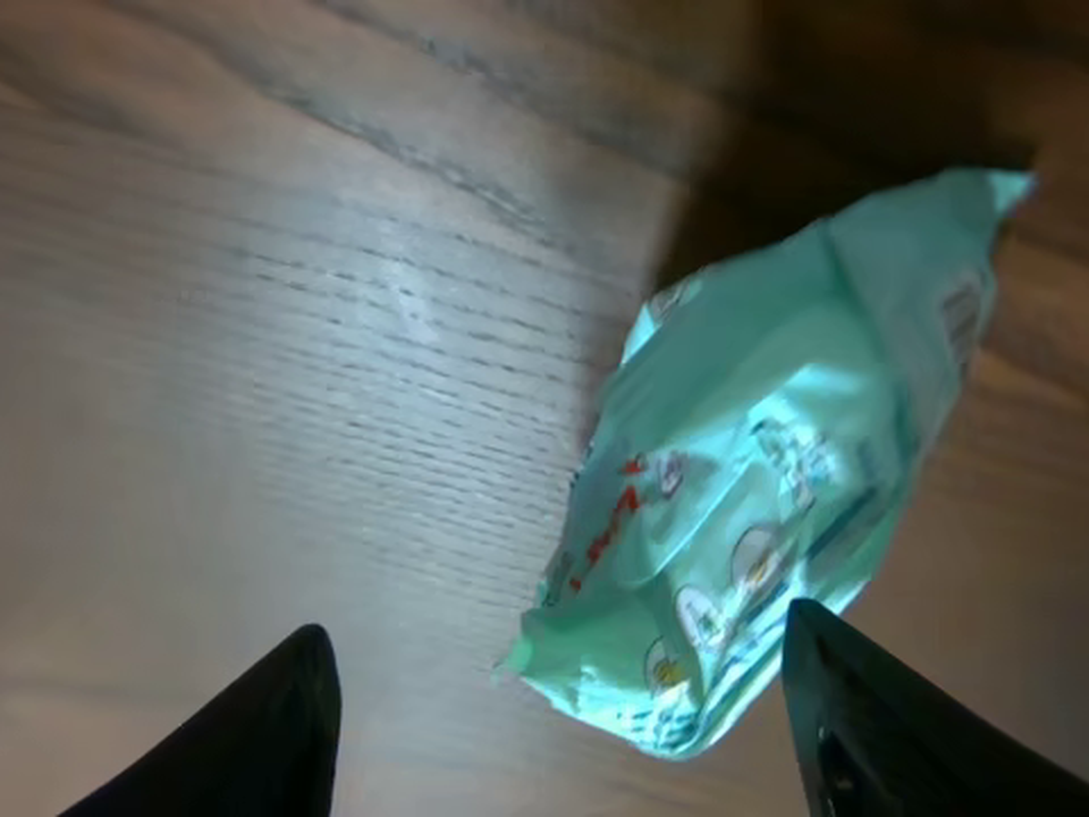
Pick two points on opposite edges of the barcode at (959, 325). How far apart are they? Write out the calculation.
Real size ≈ 1.2 cm
Opposite edges: (959, 287), (959, 368)
Size in the image = 368 − 287 = 81 px
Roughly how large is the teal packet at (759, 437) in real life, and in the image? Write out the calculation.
Real size ≈ 9.7 cm
Opposite edges: (621, 736), (871, 196)
Size in the image = √((871 − 621)² + (736 − 196)²) = 595 px
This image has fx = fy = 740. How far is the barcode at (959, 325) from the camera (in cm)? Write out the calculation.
Distance = focal length × real size ÷ size in the image = 740 × 1.2 ÷ 81 = 11.0 cm
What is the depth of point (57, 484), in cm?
19.5
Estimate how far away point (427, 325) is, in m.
0.149
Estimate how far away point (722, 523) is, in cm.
11.2
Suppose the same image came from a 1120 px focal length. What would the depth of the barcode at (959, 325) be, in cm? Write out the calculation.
Distance = focal length × real size ÷ size in the image = 1120 × 1.2 ÷ 81 = 16.6 cm
